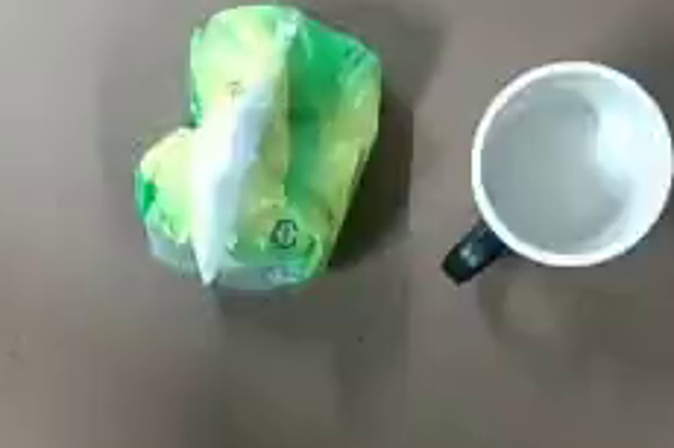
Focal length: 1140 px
Which border of the frame, left or right, lies nearest the white mug?

Right.

Does the white mug come before or after the image centre in a right-to-left scan?

Before.

